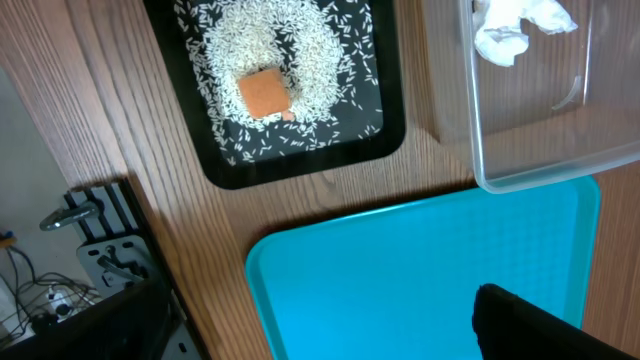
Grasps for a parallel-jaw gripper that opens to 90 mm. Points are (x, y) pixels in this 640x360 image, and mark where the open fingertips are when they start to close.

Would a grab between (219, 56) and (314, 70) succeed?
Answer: No

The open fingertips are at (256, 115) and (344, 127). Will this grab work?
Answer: No

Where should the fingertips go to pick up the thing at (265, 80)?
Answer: [[236, 103], [296, 81]]

